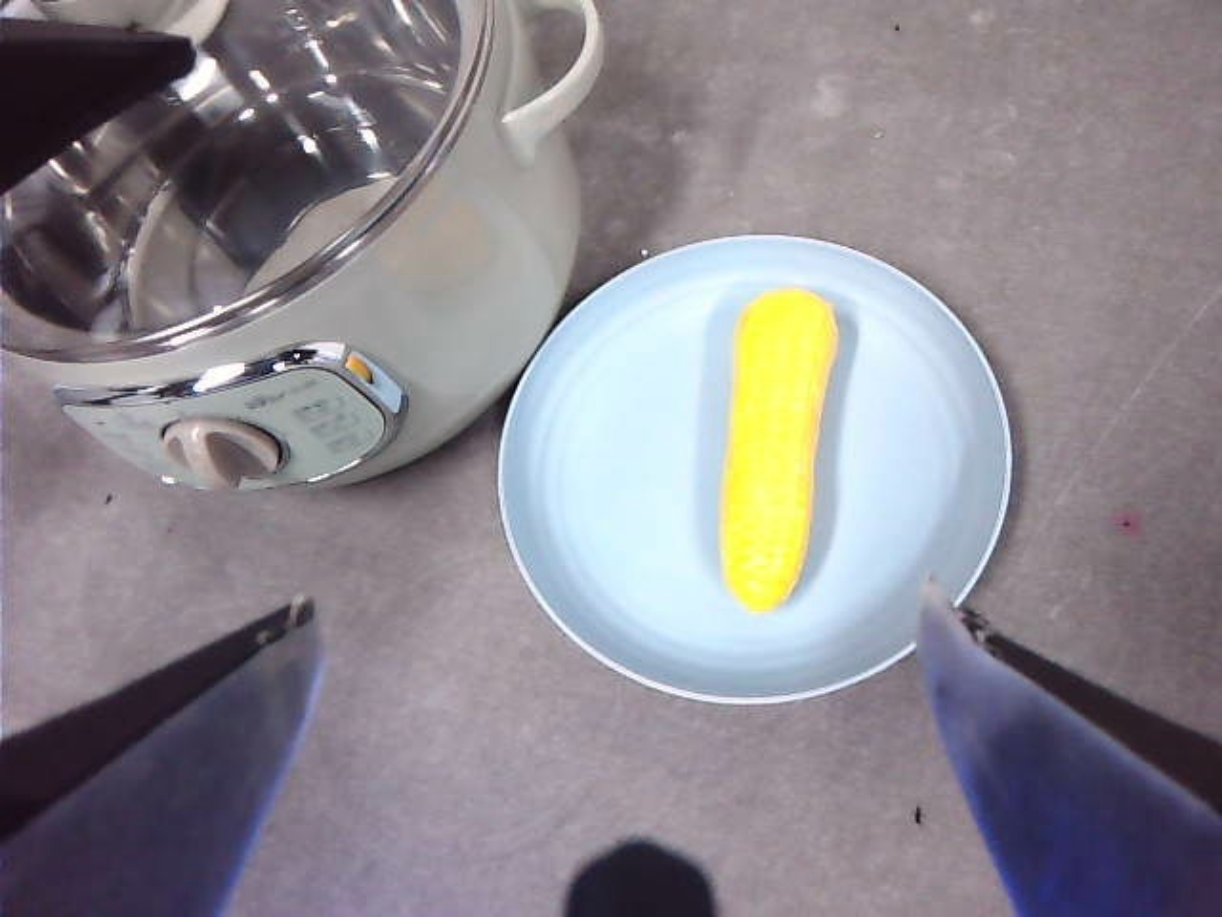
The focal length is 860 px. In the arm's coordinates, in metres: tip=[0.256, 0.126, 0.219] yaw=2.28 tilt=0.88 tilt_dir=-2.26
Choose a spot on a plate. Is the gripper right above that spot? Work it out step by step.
Plate: at (611, 440)
Going straight down, the gripper lands at: (728, 791)
Gap right in the picture ≈ -0.044 m
Gap up in the picture ≈ 0.143 m
Picture right, in the arm's axes = (cos(yaw), sin(yaw)) = (cos(2.28), sin(2.28)) = (-0.651, 0.759)
Picture up, in the arm's axes = (-sin(yaw), cos(yaw)) = (-0.759, -0.651)
Move = gap right × picture right + gap up × picture up = -0.044 × (-0.651, 0.759) + 0.143 × (-0.759, -0.651) = (-0.080, -0.126) m
New position = tip + move = (0.256, 0.126) + (-0.080, -0.126) = (0.176, 0.000) m
Distance to move = √((-0.080)² + (-0.126)²) = 0.149 m
Lined up (within 0.02 m)? 0.149 ≥ 0.02, so no
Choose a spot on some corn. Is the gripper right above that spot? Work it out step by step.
Corn: at (778, 446)
Going straight down, the gripper lands at: (728, 791)
Gap right in the picture ≈ 0.027 m
Gap up in the picture ≈ 0.115 m
Picture right, in the arm's axes = (cos(yaw), sin(yaw)) = (cos(2.28), sin(2.28)) = (-0.651, 0.759)
Picture up, in the arm's axes = (-sin(yaw), cos(yaw)) = (-0.759, -0.651)
Move = gap right × picture right + gap up × picture up = 0.027 × (-0.651, 0.759) + 0.115 × (-0.759, -0.651) = (-0.105, -0.054) m
New position = tip + move = (0.256, 0.126) + (-0.105, -0.054) = (0.151, 0.072) m
Distance to move = √((-0.105)² + (-0.054)²) = 0.118 m
Lined up (within 0.02 m)? 0.118 ≥ 0.02, so no
